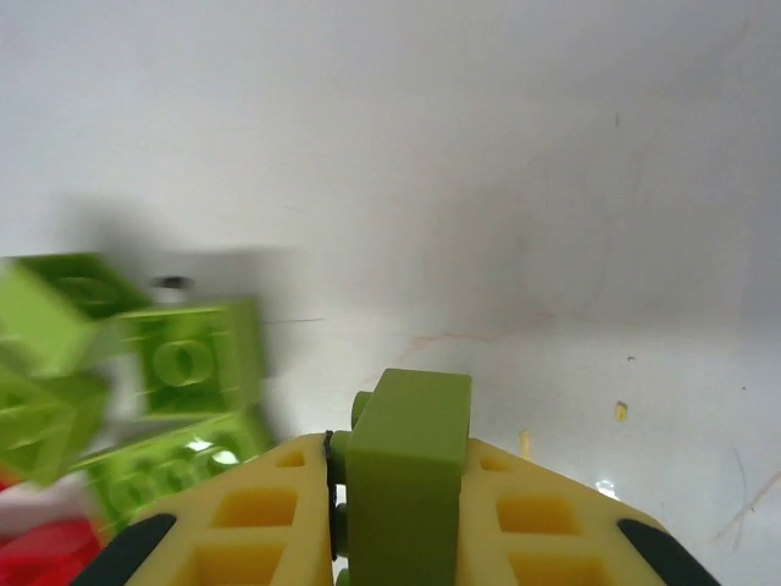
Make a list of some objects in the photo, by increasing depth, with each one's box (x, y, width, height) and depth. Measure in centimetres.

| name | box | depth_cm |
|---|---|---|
| small yellow crumb | [615, 402, 13, 20] | 13.7 |
| small yellow crumb | [520, 430, 12, 31] | 14.3 |
| red toy block | [0, 520, 101, 66] | 15.6 |
| small black object | [153, 276, 39, 15] | 15.7 |

